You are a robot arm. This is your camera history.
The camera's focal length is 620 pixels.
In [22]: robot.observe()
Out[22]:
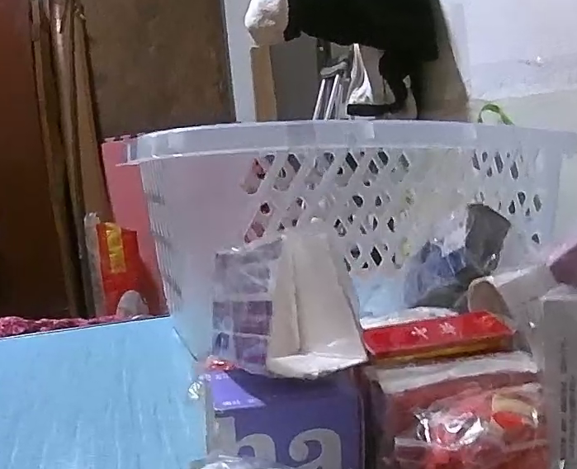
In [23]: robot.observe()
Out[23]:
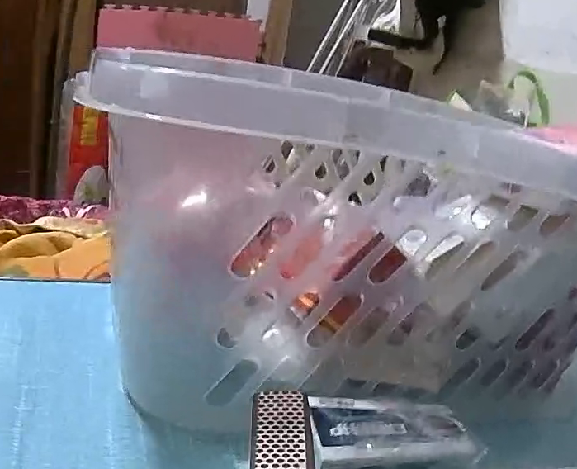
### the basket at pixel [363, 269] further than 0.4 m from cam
No

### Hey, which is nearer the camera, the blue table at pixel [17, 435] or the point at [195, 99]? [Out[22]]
The blue table at pixel [17, 435]

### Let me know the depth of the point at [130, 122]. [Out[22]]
2.91 m

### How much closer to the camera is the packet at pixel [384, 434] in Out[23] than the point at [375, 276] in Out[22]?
0.15 m

